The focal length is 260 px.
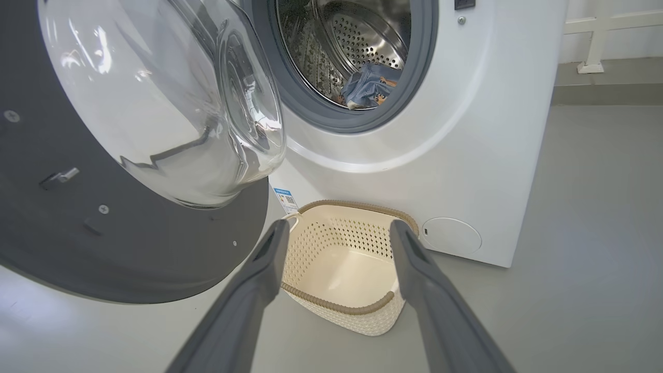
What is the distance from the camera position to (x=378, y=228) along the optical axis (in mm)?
518

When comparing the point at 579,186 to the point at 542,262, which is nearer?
the point at 542,262

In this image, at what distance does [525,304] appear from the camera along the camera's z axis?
405 millimetres

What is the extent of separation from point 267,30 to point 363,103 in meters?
0.213

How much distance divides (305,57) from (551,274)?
66.7cm

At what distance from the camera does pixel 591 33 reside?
2.240ft

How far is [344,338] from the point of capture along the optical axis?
0.452 m

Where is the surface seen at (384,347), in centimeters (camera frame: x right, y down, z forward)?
(8.7, 26.9, 42.0)

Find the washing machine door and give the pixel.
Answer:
(155,103)

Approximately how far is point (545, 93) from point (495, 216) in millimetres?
194

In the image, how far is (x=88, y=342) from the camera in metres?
0.596

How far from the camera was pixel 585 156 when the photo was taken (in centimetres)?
62.0

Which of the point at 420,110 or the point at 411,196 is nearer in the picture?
the point at 420,110

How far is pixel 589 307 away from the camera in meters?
0.372

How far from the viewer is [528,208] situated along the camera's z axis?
0.541m

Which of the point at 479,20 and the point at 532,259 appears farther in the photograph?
the point at 532,259

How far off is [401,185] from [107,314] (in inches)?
33.13

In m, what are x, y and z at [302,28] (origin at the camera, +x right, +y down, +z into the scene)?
(-0.069, -0.375, 0.589)
